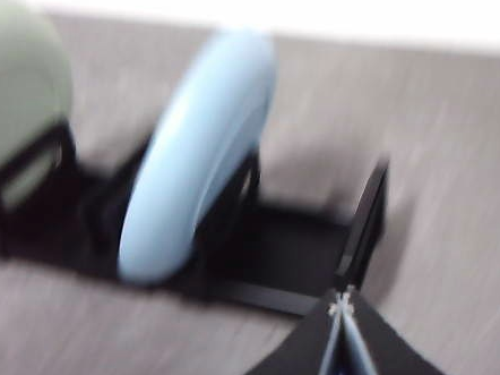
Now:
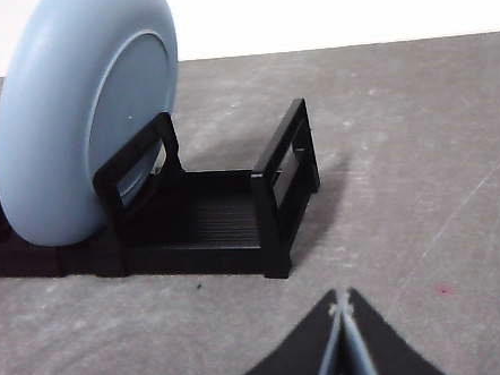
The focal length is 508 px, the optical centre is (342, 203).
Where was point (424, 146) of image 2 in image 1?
[490, 201]
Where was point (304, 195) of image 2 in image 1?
[372, 244]
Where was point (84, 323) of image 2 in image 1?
[172, 350]
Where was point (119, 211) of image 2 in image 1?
[208, 244]
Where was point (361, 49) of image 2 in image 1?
[436, 50]
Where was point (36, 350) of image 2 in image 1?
[132, 372]
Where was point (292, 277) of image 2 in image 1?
hidden
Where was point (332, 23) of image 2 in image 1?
[410, 16]
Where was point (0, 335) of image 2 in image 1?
[98, 348]
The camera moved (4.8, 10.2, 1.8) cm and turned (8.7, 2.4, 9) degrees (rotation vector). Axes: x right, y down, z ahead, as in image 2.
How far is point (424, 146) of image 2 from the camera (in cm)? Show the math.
Same point in image 1: (490, 201)
Lens distortion: small
Without the rotation = (490, 201) rotated by (-8.7, -2.4, -9) degrees = (472, 256)
Disparity in y = 256 - 146 = 110 px
Pixels from centre = 256 - 203 = 53 px
Depth = (focal length * move down - pixels from centre * move ahead) / disparity = (508 * 10.2 - 53 * 1.8) / 110 = (5181.6 - 95.4) / 110 = 5086.2 / 110 = 46.2 cm
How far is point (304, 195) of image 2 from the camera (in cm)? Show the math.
Same point in image 1: (372, 244)
Lens distortion: small
Without the rotation = (372, 244) rotated by (-8.7, -2.4, -9) degrees = (364, 319)
Disparity in y = 319 - 195 = 124 px
Pixels from centre = 319 - 203 = 116 px
Depth = (focal length * move down - pixels from centre * move ahead) / disparity = (508 * 10.2 - 116 * 1.8) / 124 = (5181.6 - 208.8) / 124 = 4972.8 / 124 = 40.1 cm
